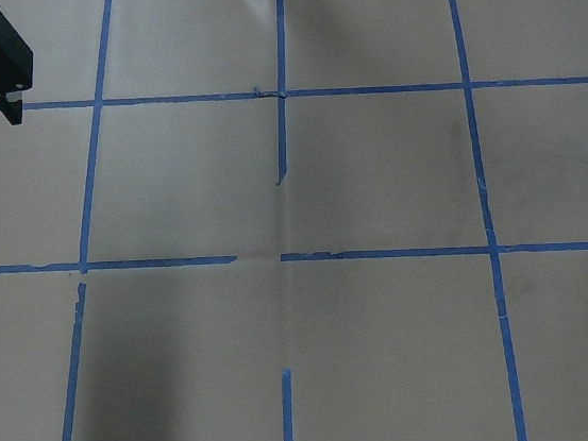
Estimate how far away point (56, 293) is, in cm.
87.7
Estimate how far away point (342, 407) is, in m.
0.804
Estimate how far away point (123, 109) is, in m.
0.987
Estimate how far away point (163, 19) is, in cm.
104.4
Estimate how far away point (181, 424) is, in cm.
80.6
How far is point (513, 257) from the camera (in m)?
0.866
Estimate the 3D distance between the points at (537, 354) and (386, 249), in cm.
20.5
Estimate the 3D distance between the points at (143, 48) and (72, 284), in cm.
36.1
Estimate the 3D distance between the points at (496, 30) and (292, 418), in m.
0.593
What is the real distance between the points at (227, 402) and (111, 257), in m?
0.232
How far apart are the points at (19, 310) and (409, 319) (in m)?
0.455
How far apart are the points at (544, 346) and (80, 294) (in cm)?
53.5
